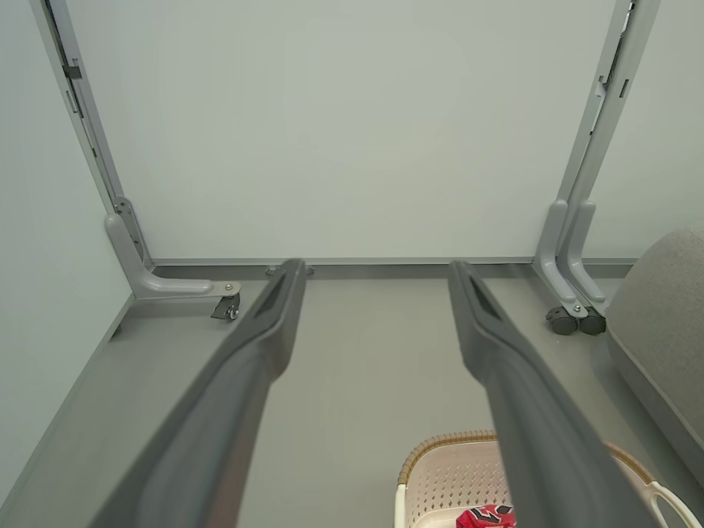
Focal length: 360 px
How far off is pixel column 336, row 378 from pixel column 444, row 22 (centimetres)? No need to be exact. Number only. 68
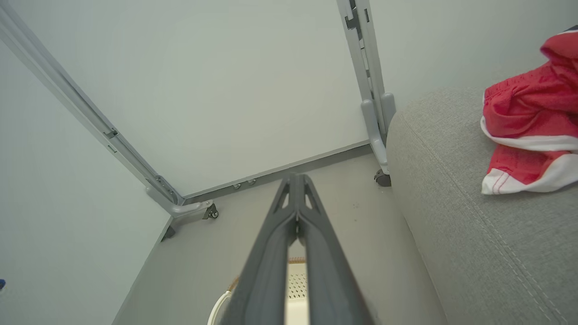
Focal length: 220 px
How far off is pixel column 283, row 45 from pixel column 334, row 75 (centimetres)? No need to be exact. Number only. 19
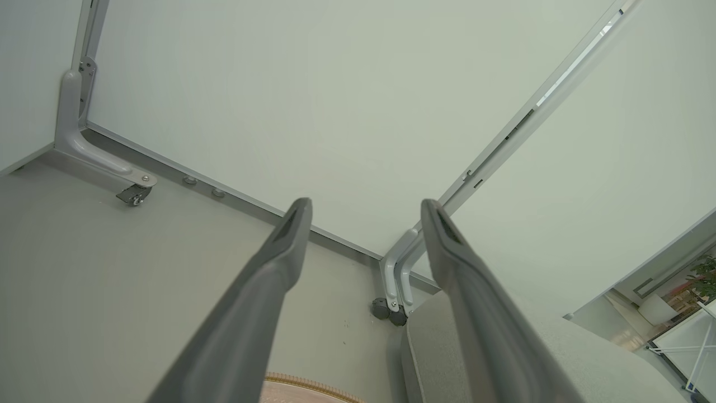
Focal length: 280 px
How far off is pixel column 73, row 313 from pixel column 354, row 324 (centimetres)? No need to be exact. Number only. 61
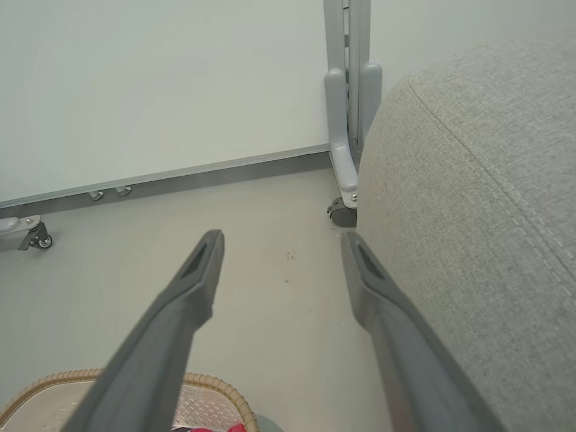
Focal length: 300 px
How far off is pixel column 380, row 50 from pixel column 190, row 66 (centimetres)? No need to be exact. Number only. 36
